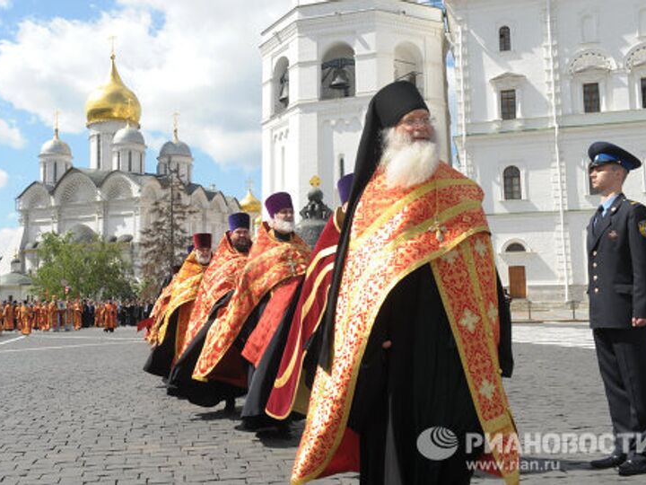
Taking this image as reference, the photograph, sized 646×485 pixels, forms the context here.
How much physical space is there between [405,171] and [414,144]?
0.16 m

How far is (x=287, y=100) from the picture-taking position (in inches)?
1700

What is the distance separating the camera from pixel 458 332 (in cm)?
320

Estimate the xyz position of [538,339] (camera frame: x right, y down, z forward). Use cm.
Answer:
(503, 227, 1588)

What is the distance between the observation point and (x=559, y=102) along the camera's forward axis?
111 feet

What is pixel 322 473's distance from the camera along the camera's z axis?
3344 mm

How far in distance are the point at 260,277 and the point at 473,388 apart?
3.33 meters

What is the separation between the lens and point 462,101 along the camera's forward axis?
34.9 m

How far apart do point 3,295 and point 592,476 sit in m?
67.4

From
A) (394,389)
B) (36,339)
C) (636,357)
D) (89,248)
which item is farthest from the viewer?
(89,248)

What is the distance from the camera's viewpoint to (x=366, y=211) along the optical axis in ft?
11.5

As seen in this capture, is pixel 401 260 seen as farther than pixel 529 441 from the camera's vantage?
No

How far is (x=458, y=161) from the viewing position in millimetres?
35990

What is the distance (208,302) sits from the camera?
288 inches

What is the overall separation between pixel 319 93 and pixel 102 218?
102 feet

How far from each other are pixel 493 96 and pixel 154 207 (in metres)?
26.7

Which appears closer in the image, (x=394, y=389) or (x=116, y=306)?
(x=394, y=389)

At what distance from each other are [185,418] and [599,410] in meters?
4.03

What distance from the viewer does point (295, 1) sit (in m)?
42.7

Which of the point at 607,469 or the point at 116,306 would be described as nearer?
the point at 607,469

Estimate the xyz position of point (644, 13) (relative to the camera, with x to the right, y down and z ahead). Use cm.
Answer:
(1575, -1123, 3335)

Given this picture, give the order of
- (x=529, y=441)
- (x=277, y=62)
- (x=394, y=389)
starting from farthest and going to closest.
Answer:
(x=277, y=62) → (x=529, y=441) → (x=394, y=389)

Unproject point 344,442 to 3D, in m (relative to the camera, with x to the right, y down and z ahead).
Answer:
(0.11, 1.04, 3.57)
